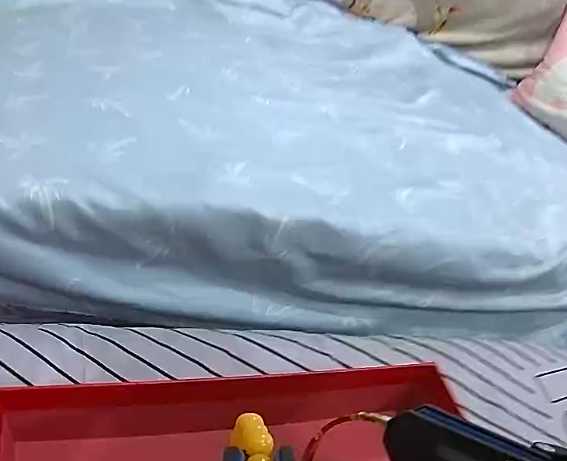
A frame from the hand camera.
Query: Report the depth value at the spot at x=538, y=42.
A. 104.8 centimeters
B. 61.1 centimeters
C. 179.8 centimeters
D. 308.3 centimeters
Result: A
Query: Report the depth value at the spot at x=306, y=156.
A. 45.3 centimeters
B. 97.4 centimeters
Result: A
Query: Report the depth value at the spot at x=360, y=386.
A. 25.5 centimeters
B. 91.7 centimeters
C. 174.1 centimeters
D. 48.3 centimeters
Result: A
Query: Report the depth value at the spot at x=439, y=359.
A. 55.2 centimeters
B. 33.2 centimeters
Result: B
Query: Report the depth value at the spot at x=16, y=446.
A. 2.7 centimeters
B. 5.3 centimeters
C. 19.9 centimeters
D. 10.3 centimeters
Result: C
